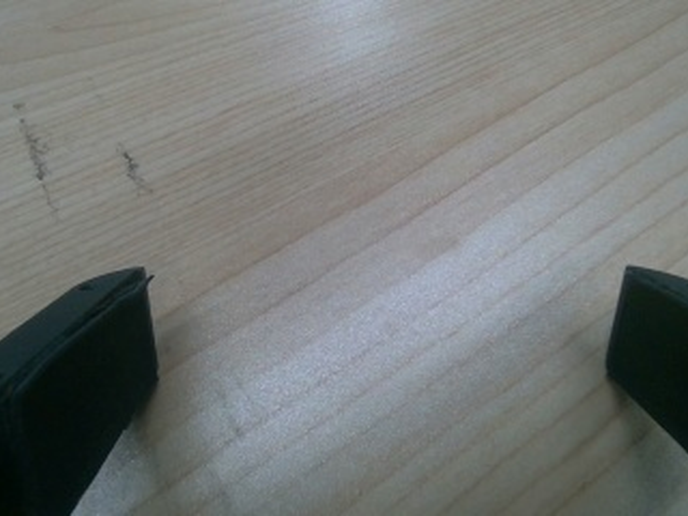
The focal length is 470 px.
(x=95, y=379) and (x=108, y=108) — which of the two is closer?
(x=95, y=379)

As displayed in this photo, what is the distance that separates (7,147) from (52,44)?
0.129ft

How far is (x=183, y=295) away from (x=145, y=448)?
0.032 metres

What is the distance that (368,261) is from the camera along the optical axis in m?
0.108

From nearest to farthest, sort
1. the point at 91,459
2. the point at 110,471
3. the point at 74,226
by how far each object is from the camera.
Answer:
the point at 91,459 < the point at 110,471 < the point at 74,226

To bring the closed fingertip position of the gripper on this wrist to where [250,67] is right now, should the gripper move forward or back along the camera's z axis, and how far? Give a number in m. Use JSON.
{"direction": "forward", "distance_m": 0.020}

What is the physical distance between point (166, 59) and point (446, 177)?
0.088 meters

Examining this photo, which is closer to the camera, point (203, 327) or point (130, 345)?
point (130, 345)

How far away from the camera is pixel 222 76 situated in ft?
0.435

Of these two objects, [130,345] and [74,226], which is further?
[74,226]

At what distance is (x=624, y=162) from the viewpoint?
0.122 m

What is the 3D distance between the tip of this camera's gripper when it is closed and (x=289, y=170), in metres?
0.036

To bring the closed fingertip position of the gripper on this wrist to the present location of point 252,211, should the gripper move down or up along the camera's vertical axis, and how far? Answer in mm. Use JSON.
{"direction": "up", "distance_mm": 19}

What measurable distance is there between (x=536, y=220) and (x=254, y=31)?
0.325 feet

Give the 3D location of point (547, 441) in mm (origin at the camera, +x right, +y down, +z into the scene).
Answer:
(40, 36, 92)

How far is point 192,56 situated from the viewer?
0.136 meters

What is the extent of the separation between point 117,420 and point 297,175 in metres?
0.070

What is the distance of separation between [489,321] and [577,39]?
9.7 centimetres

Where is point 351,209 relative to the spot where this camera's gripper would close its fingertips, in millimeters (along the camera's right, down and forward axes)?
(-5, -19, 0)

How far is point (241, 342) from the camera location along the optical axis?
0.099 metres

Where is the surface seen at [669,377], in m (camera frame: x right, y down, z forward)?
(0.053, 0.019, 0.076)

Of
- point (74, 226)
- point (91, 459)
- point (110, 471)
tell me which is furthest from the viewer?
point (74, 226)

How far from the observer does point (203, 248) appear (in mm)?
109

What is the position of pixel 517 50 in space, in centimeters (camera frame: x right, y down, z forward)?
(5.1, -6.2, 13.9)

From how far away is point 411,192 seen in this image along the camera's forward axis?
0.116 metres

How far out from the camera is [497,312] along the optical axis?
10.3 cm

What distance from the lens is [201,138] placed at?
0.403ft
